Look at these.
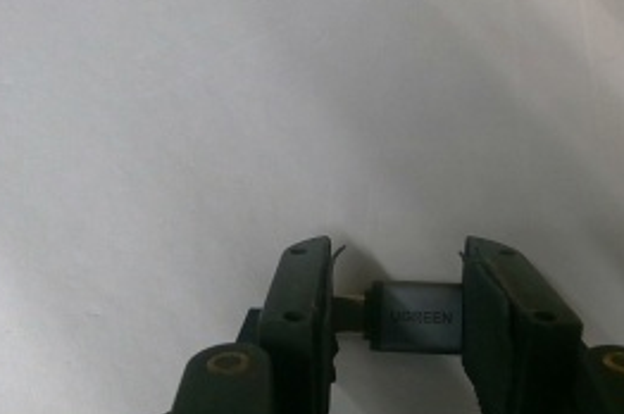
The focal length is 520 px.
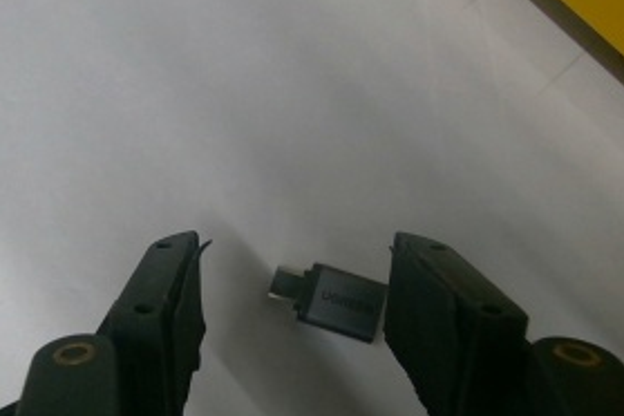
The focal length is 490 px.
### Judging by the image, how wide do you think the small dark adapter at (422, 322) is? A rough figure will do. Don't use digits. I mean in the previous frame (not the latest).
Twelve millimetres.

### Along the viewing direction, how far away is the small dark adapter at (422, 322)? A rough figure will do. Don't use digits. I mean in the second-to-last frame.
Ninety millimetres.

